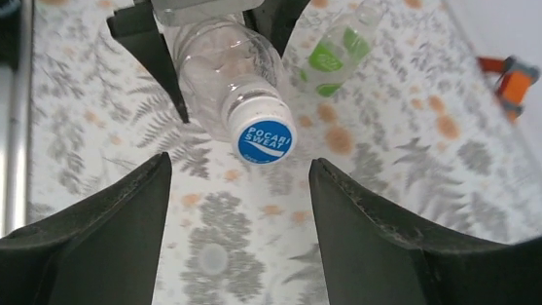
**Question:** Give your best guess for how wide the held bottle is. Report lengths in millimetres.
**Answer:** 57 mm

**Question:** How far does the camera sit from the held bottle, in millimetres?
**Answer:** 460 mm

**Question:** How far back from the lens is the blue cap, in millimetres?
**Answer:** 169 mm

